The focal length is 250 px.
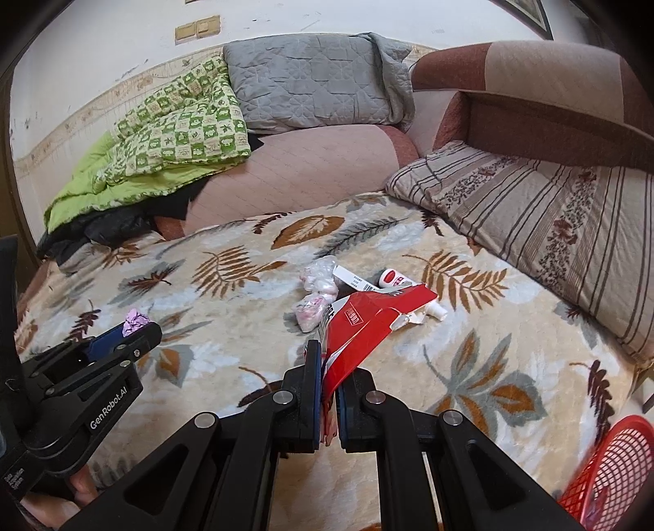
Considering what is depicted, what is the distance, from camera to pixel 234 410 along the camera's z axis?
20.0 centimetres

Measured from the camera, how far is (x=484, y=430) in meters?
0.15

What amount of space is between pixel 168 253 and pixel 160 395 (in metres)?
0.38

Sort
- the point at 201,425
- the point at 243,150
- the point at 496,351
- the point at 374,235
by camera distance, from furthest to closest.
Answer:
1. the point at 243,150
2. the point at 374,235
3. the point at 496,351
4. the point at 201,425

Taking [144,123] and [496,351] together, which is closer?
[496,351]

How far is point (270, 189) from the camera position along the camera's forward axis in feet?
1.95

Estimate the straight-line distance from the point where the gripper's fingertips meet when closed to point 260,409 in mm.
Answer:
60

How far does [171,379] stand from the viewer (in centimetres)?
22.7

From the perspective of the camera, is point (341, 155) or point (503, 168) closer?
point (503, 168)

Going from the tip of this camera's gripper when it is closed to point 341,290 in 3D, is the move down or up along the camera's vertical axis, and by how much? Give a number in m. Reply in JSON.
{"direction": "up", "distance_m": 0.027}

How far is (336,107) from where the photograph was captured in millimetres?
632

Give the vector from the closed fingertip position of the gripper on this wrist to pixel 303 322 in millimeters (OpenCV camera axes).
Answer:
(-22, 9, 150)

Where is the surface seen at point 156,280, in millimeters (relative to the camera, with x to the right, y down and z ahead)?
(-305, -3, 389)

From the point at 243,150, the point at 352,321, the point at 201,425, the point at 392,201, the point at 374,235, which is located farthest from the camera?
the point at 392,201

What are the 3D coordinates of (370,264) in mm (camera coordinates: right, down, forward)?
(72, -27, 373)

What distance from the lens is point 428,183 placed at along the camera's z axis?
0.52 m

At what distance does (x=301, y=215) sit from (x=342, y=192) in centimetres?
15.0

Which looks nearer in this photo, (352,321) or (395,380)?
(352,321)

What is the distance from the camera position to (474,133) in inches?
22.96

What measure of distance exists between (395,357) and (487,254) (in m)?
0.29

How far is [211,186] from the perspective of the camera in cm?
56.0

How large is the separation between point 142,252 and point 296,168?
0.45m

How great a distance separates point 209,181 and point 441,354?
618 mm

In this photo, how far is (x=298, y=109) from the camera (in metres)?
0.60

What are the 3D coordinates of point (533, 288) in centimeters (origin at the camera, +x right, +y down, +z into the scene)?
(31.8, 0.9, 28.0)

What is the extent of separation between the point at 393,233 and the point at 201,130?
52.3 cm

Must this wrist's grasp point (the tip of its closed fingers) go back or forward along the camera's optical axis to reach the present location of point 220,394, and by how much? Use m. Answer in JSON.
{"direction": "forward", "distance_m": 0.086}
